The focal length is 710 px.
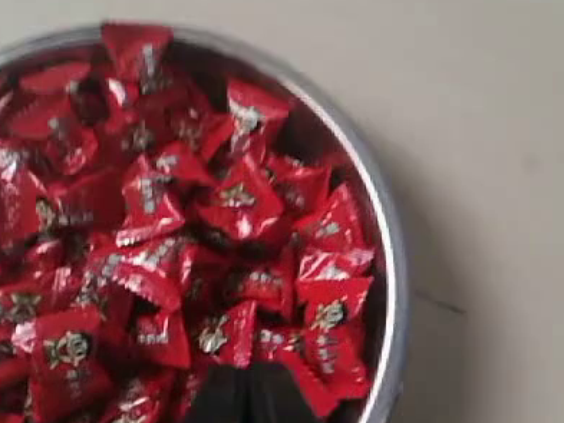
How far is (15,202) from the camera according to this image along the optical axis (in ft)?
0.926

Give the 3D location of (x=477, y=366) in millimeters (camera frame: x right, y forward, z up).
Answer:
(73, 269, -58)

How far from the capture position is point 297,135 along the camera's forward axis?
298 mm

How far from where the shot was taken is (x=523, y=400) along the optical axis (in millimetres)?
263

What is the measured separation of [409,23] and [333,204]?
109 mm

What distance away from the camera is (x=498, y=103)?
314 mm

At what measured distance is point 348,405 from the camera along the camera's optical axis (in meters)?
0.241

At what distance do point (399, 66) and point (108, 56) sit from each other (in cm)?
13.1

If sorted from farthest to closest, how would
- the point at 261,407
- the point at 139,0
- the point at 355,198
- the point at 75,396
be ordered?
the point at 139,0 → the point at 355,198 → the point at 75,396 → the point at 261,407

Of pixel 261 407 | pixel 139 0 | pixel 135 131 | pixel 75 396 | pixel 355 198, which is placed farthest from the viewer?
pixel 139 0

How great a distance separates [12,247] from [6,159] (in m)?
0.046

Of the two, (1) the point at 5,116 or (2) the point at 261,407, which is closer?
(2) the point at 261,407

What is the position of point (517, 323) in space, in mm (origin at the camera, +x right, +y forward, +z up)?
(90, 274, -43)

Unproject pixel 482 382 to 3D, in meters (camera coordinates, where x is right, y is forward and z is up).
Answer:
(0.075, 0.267, -0.064)

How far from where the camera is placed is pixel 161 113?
302 mm

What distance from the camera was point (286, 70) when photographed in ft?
0.950

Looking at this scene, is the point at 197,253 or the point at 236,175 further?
the point at 236,175

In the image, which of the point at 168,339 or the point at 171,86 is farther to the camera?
the point at 171,86

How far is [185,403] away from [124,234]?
6.8 centimetres

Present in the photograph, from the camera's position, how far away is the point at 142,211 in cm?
26.9

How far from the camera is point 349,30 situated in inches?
13.29

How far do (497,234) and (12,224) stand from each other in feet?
0.640

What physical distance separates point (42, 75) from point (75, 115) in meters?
0.024
